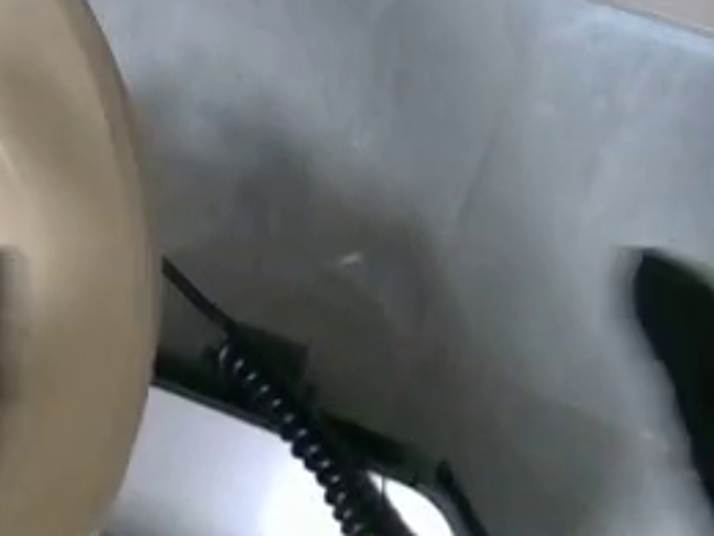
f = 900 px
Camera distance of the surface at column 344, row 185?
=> 0.639 meters
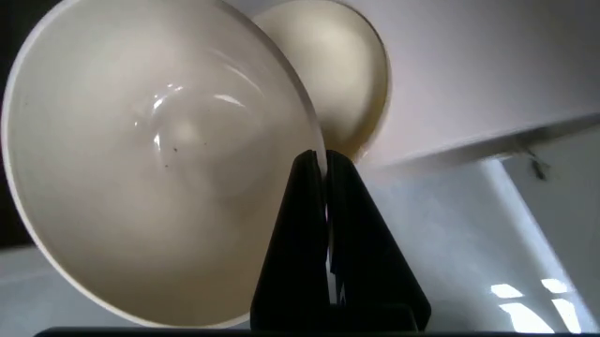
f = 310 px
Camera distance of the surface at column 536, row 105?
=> 0.198 meters
